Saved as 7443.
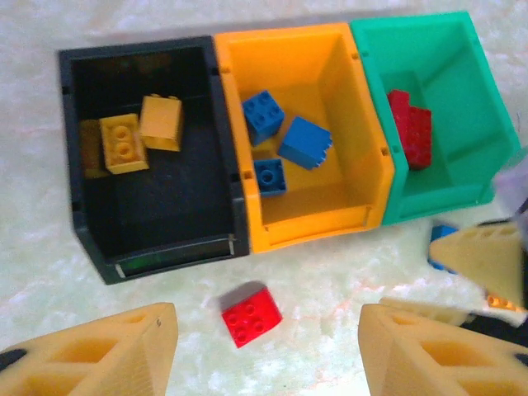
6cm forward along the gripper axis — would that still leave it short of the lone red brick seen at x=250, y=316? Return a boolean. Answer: True
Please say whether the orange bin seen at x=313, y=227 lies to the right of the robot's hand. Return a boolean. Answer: True
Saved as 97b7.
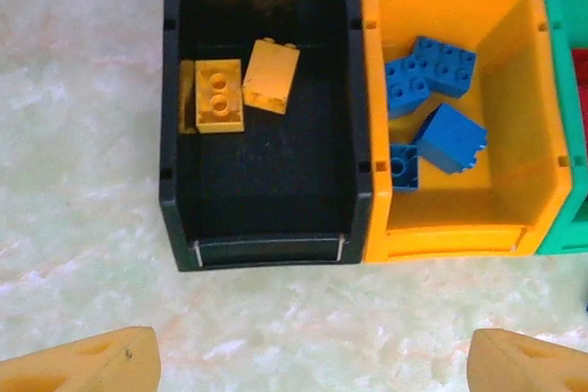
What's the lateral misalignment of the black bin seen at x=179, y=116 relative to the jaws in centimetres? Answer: 7.9cm left, approximately.
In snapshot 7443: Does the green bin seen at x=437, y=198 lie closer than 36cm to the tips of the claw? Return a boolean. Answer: True
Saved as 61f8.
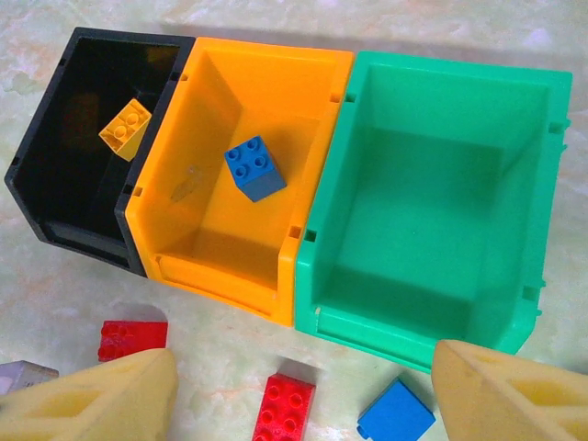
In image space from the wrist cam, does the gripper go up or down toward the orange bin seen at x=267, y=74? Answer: Move the hand up.
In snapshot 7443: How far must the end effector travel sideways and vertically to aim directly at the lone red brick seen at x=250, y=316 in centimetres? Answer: Roughly 1.5cm left and 15.2cm down.
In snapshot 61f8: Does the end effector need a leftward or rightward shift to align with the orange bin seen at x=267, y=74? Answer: Pretty sure it's left.
